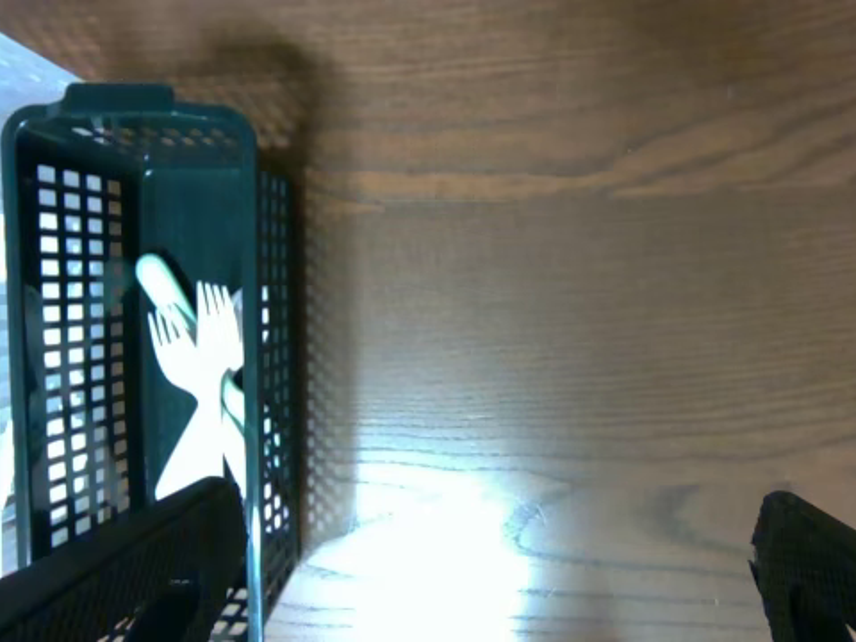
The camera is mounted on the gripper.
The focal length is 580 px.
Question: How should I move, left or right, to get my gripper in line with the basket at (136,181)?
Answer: Relative to the end effector, the basket at (136,181) falls on the left.

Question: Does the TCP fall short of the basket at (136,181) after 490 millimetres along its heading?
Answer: Nope.

